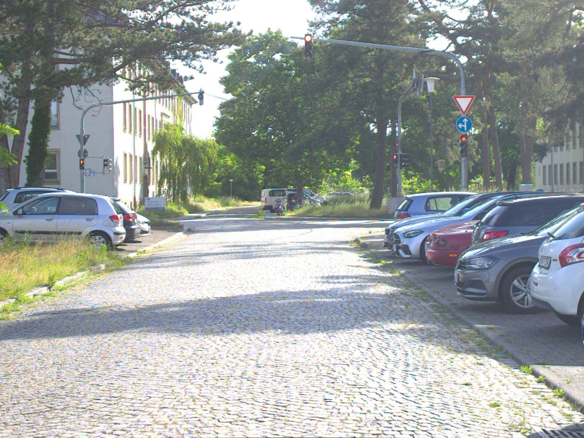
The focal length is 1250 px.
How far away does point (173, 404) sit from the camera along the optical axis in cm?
893

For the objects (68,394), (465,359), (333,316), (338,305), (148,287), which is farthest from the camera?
(148,287)

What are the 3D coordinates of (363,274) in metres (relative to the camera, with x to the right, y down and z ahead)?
(1.33, 1.02, 23.25)

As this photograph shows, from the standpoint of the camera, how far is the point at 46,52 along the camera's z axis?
50.3 metres

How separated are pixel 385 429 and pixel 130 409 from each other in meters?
1.87

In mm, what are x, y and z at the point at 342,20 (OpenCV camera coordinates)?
(2992, -11587, 73292)

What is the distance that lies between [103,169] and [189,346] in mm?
68315

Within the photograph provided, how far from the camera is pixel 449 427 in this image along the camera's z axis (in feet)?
27.7

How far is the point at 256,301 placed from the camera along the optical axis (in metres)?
17.0

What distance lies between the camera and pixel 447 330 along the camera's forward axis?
14384 millimetres

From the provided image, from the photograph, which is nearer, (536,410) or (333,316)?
(536,410)

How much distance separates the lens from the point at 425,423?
854cm

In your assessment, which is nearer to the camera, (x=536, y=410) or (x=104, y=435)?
(x=104, y=435)

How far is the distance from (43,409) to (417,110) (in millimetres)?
62968

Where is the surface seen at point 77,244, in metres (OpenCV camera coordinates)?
(-4.75, 0.56, 27.71)

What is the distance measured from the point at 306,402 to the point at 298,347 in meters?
3.22

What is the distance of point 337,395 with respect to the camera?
9.41 meters

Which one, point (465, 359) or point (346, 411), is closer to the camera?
point (346, 411)

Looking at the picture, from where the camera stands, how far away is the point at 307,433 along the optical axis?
8.05 meters

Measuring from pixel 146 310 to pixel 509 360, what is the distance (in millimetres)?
5788

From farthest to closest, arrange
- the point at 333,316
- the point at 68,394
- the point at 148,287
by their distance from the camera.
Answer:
1. the point at 148,287
2. the point at 333,316
3. the point at 68,394

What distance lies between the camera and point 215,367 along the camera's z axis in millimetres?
10791

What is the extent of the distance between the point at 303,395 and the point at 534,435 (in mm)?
1889
